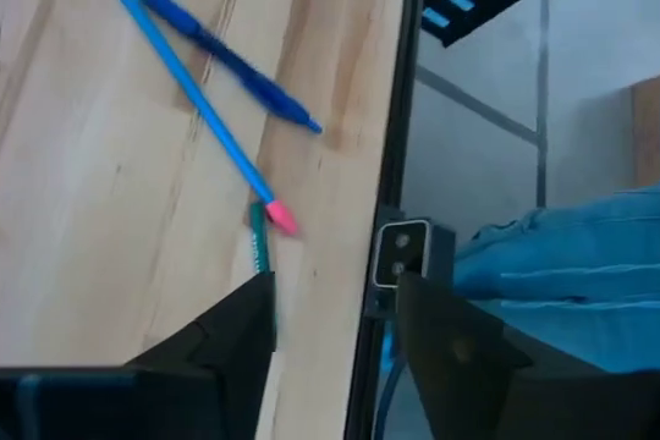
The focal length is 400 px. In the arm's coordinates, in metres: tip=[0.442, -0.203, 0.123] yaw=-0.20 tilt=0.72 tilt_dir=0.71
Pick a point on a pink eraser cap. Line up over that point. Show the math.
Pink eraser cap: pixel (281, 215)
Going straight down, the gripper lands at: (215, 298)
Error right in the image ≈ 0.037 m
Error up in the image ≈ 0.050 m
Image right, in the arm's axes = (cos(yaw), sin(yaw)) = (cos(-0.20), sin(-0.20)) = (0.980, -0.199)
Image up, in the arm's axes = (-sin(yaw), cos(yaw)) = (0.199, 0.980)
Move = error right × image right + error up × image up = 0.037 × (0.980, -0.199) + 0.050 × (0.199, 0.980) = (0.046, 0.042) m
Target = tip + move = (0.442, -0.203) + (0.046, 0.042) = (0.488, -0.161) m
Length of the move = √(0.046² + 0.042²) = 0.062 m
Already lined up (within 0.02 m)? 0.062 ≥ 0.02, so no
